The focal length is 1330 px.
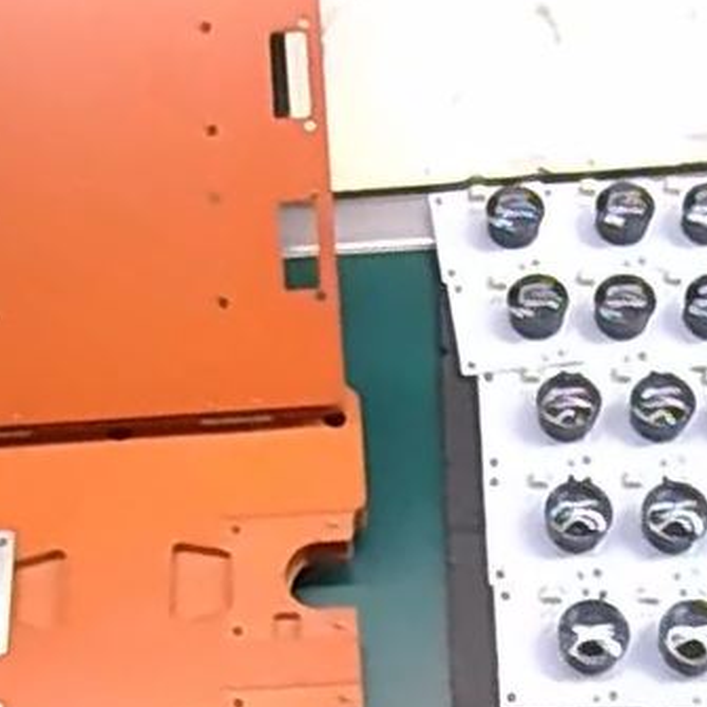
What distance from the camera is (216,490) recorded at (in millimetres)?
455

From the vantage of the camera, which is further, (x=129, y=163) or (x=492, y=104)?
(x=492, y=104)

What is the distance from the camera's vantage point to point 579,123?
576 mm

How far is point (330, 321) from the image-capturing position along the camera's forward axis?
1.521 feet

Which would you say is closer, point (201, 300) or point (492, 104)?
point (201, 300)

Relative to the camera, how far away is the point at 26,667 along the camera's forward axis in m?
0.429

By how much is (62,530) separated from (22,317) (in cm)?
7.5

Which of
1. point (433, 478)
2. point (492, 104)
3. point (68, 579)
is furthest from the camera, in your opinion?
point (492, 104)

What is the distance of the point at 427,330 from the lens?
0.526 meters

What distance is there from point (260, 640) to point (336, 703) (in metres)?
0.033

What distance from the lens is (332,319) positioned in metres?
0.464

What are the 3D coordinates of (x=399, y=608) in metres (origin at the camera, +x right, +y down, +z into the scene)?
(0.016, 0.091, 0.469)

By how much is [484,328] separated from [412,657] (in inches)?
5.22

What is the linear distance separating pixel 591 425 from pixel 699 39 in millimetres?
201

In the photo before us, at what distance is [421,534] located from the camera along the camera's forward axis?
481 millimetres

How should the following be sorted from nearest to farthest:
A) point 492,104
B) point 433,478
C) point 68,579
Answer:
point 68,579
point 433,478
point 492,104

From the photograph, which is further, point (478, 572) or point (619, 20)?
point (619, 20)

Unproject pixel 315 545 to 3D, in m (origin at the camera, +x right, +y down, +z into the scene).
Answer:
(-0.013, 0.065, 0.449)

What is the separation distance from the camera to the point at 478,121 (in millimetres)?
576

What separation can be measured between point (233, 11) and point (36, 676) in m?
0.235

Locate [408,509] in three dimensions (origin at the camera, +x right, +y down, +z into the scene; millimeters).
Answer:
(20, 58, 489)

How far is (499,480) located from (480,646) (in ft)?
0.206

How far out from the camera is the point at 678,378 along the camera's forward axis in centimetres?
48.8
